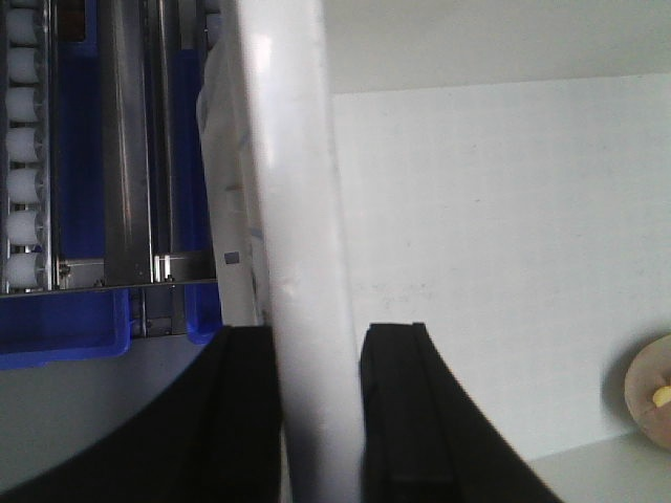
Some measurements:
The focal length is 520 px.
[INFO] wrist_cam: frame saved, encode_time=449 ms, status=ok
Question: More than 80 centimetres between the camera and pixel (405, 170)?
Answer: no

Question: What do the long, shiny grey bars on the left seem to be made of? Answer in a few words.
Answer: Bare metal

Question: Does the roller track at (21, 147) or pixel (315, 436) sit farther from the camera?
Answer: the roller track at (21, 147)

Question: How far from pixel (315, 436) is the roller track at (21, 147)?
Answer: 41.2 centimetres

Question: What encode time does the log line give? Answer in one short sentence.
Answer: The encode time is 449 ms.

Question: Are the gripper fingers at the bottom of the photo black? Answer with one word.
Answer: Yes

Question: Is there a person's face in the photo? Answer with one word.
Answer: No

